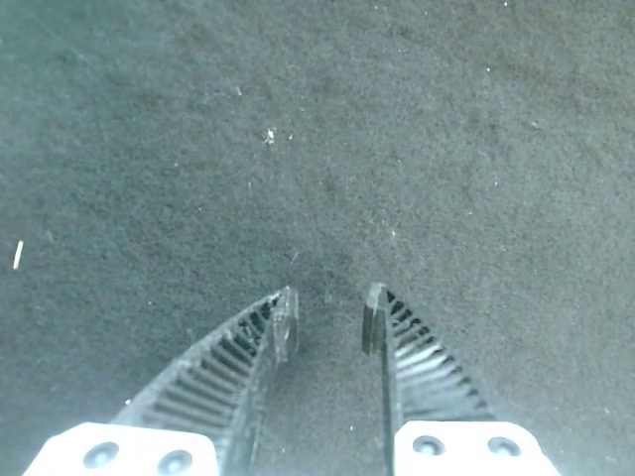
The distance of the point at column 236, row 87 from the black cloth at column 397, row 119 is about 6.3 centimetres.
The z-distance from the camera to the black cloth at column 397, row 119 is 17.8 centimetres.
Measured from the camera, the point at column 97, row 99 is 16.1 centimetres away.
